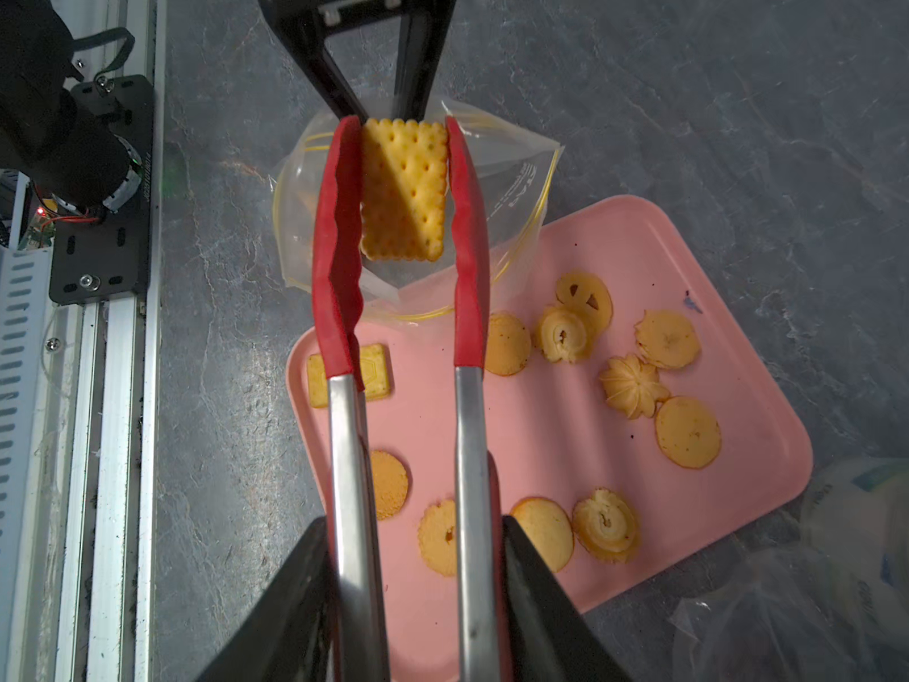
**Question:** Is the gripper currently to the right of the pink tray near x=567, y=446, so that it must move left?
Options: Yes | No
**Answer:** No

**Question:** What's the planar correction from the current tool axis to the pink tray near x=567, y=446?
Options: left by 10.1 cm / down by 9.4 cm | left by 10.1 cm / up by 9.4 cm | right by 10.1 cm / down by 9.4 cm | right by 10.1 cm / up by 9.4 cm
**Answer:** right by 10.1 cm / down by 9.4 cm

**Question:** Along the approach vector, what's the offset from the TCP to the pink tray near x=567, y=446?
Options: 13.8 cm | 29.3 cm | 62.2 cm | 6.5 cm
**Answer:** 13.8 cm

